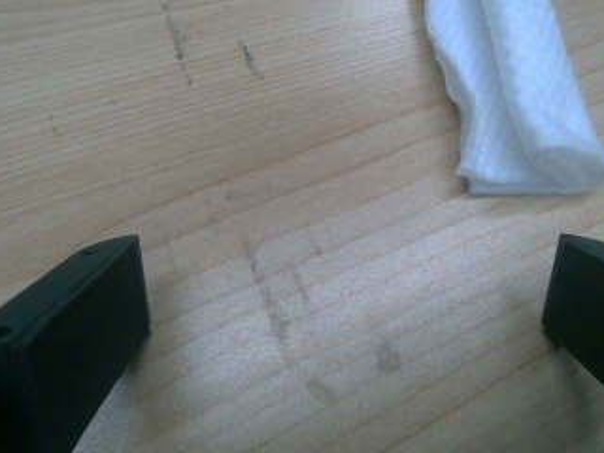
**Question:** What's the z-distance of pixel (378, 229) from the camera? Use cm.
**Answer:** 11.0 cm

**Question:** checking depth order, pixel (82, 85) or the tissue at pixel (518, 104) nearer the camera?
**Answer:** the tissue at pixel (518, 104)

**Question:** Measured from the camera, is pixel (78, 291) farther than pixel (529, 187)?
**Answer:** nope

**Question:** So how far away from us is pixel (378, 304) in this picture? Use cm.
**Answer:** 10.2 cm

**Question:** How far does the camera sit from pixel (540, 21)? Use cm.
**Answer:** 12.3 cm

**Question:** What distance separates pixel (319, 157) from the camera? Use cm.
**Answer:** 12.0 cm

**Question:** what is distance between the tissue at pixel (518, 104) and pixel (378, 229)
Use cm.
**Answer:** 5.1 cm

